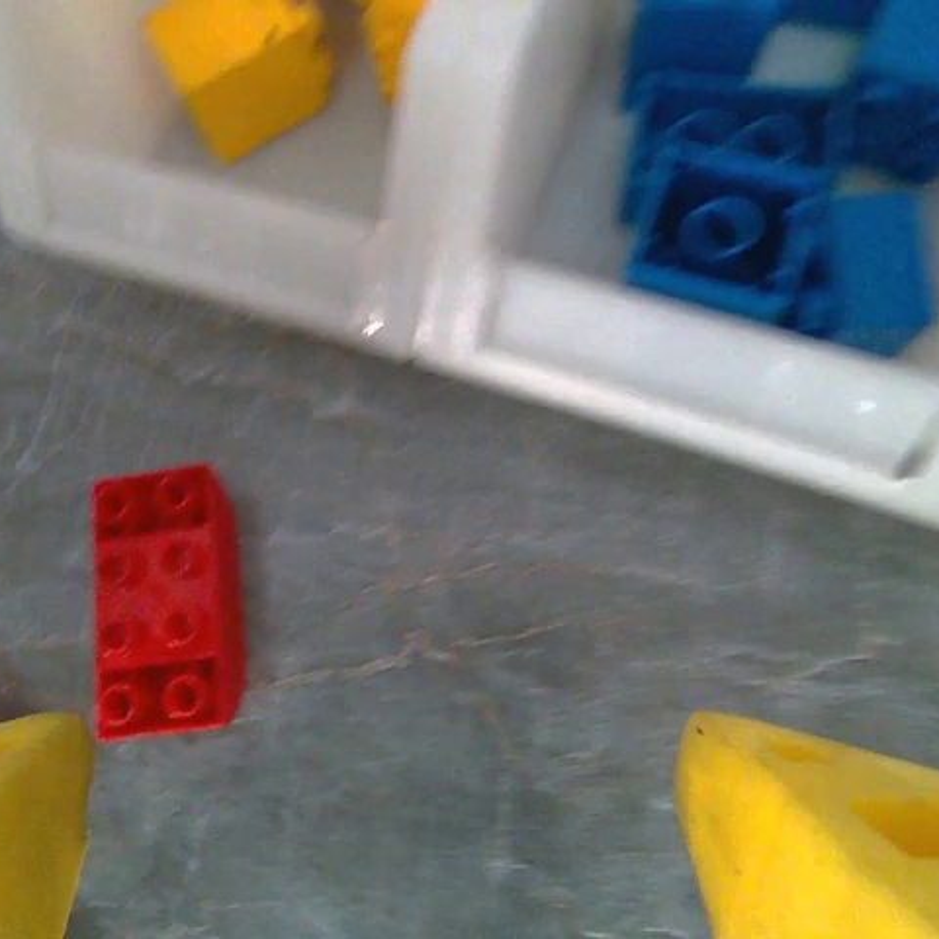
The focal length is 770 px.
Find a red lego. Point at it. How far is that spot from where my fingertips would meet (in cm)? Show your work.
Where the fingertips would meet: at (386, 750), depth ~ 9.3 cm
Red lego: at (169, 644), depth ~ 18.0 cm
Ahead = object depth - fingertip depth = 18.0 - 9.3 = 8.7 cm
Right of the fingertips ~ -5.1 cm
Down from the fingertips ~ 0.8 cm
Total distance = sqrt(ahead**2 + right**2 + down**2) = sqrt(8.7**2 + (-5.1)**2 + 0.8**2) = 10.1 cm
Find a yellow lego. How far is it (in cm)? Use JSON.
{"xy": [247, 63], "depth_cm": 20.6}
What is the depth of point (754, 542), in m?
0.184
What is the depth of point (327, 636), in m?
0.194
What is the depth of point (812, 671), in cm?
17.5
